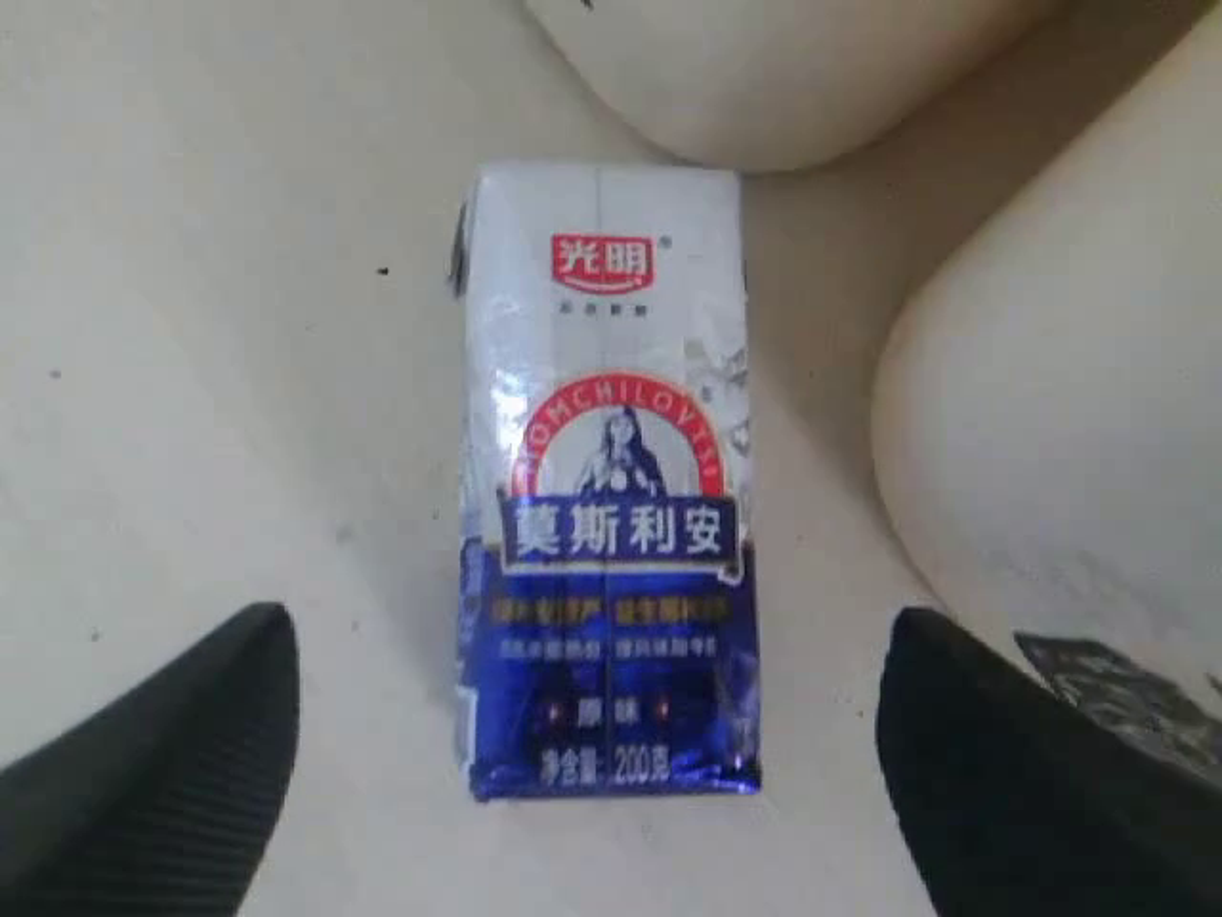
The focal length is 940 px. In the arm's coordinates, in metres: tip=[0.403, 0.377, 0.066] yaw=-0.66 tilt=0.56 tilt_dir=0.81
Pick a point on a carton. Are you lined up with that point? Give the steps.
Carton: pixel (608, 497)
Going straight down, the gripper lands at: (591, 659)
Error right in the image ≈ 0.002 m
Error up in the image ≈ 0.025 m
Image right, in the arm's axes = (cos(yaw), sin(yaw)) = (cos(-0.66), sin(-0.66)) = (0.790, -0.613)
Image up, in the arm's axes = (-sin(yaw), cos(yaw)) = (0.613, 0.790)
Move = error right × image right + error up × image up = 0.002 × (0.790, -0.613) + 0.025 × (0.613, 0.790) = (0.017, 0.019) m
New position = tip + move = (0.403, 0.377) + (0.017, 0.019) = (0.420, 0.396) m
Length of the move = √(0.017² + 0.019²) = 0.025 m
Lined up (within 0.02 m)? 0.025 ≥ 0.02, so no
